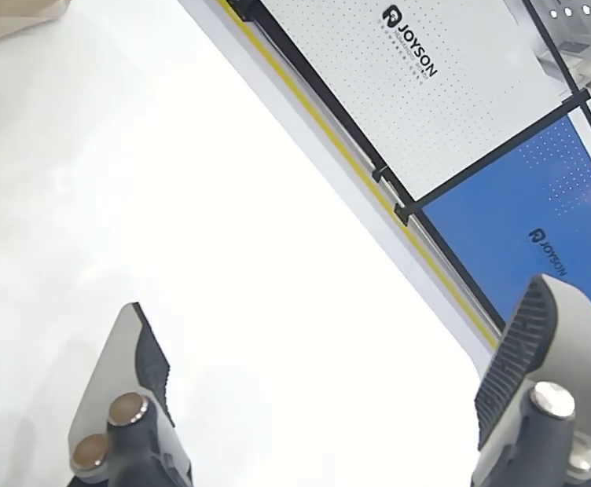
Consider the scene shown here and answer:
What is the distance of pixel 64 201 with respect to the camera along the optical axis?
0.207 m

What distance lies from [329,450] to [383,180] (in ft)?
7.313

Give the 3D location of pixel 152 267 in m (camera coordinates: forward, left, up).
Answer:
(0.219, 0.078, -0.016)

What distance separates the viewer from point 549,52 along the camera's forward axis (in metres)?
1.740

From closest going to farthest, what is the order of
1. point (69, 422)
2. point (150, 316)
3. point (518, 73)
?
point (69, 422) → point (150, 316) → point (518, 73)

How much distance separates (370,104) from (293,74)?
469 mm

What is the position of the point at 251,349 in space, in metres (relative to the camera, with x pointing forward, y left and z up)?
(0.232, 0.027, -0.067)

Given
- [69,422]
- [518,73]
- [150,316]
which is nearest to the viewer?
[69,422]

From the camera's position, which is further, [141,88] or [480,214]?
[480,214]

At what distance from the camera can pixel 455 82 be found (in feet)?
6.559

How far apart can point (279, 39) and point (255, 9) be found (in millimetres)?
200

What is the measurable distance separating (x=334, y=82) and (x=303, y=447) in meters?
2.288

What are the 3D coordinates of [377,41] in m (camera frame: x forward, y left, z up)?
(2.056, -0.434, 1.080)

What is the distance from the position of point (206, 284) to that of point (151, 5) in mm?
262

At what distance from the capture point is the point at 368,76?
216.1cm

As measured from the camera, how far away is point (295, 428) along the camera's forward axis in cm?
22.2

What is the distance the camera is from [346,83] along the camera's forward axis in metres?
2.226

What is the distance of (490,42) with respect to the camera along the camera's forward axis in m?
1.848

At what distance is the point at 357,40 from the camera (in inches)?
82.47

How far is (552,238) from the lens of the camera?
215.9 centimetres

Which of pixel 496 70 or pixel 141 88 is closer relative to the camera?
pixel 141 88

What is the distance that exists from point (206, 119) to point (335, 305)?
0.586ft

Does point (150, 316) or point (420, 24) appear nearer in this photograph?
point (150, 316)
